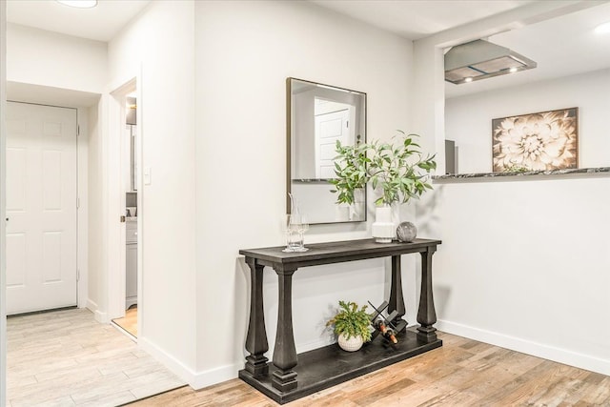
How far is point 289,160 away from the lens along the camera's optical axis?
9.07 feet

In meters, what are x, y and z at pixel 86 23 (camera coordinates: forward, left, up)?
(3.23, 1.64, 1.35)

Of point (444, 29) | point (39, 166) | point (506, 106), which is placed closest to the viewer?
point (444, 29)

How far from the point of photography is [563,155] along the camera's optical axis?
4.61m

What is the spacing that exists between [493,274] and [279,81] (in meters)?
2.06

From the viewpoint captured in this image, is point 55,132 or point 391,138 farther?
point 55,132

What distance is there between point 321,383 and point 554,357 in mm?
1593

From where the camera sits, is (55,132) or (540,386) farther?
(55,132)

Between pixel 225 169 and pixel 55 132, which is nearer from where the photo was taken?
pixel 225 169

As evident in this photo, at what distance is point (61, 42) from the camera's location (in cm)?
346

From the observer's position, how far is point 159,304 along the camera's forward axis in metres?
2.80

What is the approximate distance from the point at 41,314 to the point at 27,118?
1786 millimetres

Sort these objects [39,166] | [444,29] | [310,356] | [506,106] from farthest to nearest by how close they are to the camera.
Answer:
1. [506,106]
2. [39,166]
3. [444,29]
4. [310,356]

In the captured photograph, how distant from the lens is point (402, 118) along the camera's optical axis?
3.55 metres

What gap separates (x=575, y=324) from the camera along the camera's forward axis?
8.99 ft

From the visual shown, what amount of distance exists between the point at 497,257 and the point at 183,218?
2.21m

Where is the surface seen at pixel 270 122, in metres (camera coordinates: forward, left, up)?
(2.70, 0.22, 0.51)

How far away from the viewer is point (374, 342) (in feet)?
10.0

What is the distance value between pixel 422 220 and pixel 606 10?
6.53 feet

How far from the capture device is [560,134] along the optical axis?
464 cm

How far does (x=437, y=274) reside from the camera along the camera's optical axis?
351 cm

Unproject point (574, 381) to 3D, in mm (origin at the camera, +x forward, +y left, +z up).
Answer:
(2490, -1556, -1030)

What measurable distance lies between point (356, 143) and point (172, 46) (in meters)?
1.40
